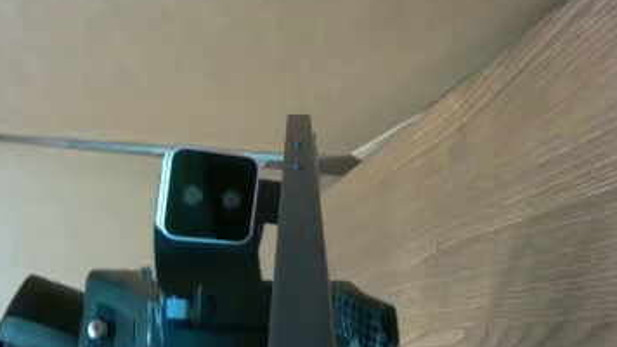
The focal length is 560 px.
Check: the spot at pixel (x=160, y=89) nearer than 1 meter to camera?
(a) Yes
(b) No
a
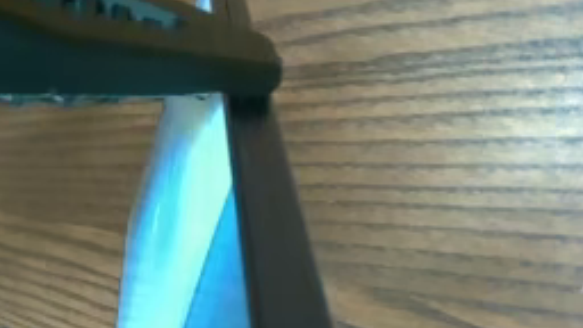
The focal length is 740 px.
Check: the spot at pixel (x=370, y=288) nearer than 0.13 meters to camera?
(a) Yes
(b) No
b
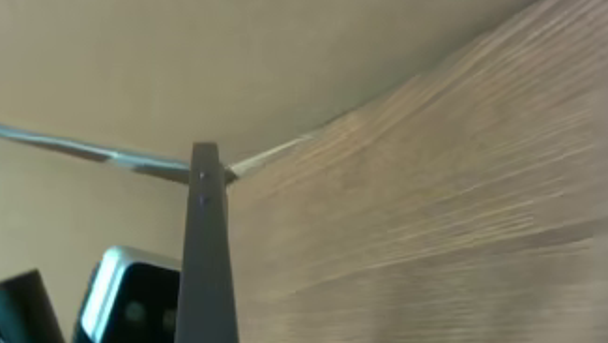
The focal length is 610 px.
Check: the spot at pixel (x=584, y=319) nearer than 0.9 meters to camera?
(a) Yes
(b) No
a
